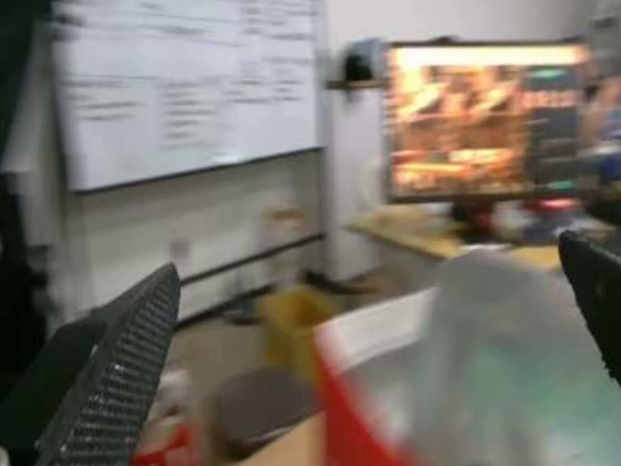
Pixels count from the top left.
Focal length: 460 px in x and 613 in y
**Question:** how much behind the spot at (536, 141) is the spot at (106, 127)
I need it in m. No need to be exact.
**Answer:** Behind the spot at (536, 141), at a greater camera distance, sits the spot at (106, 127), by 0.8 m.

**Question:** depth check: the lit monitor at (486, 120) vs the spot at (209, 344), which is farther
**Answer:** Looking at the lit monitor at (486, 120) and the spot at (209, 344), the one further back is the spot at (209, 344).

**Question:** Which has the larger distance to the camera, the spot at (438, 224) or the whiteboard at (177, 58)?
**Answer:** In terms of distance to the camera, between the spot at (438, 224) and the whiteboard at (177, 58) the larger belongs to the whiteboard at (177, 58).

**Question:** What is the depth value of the spot at (364, 18)? I need it in m. No need to be exact.
**Answer:** The distance between the camera and the spot at (364, 18) comes out to 3.1 m.

